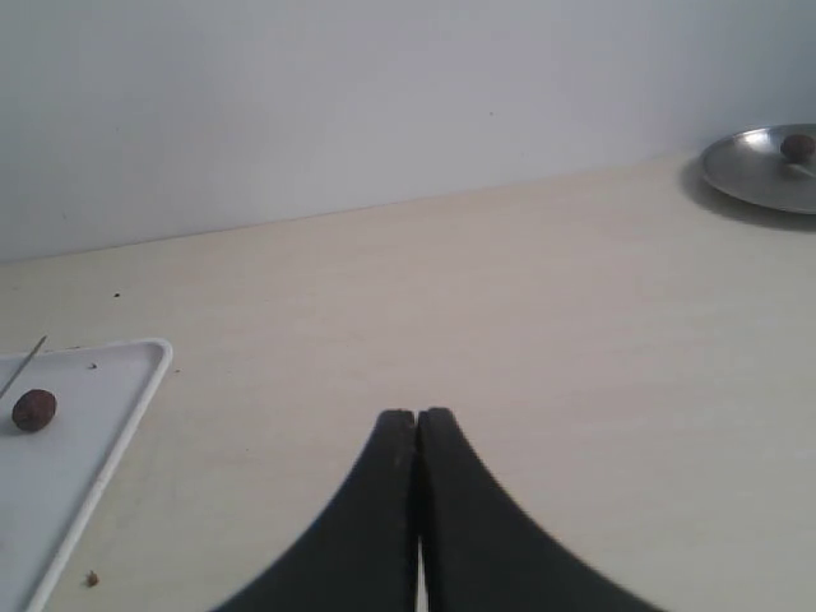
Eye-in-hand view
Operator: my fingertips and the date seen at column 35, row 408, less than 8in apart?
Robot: no
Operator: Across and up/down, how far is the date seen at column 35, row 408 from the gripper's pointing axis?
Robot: left: 9.7in, then down: 6.1in
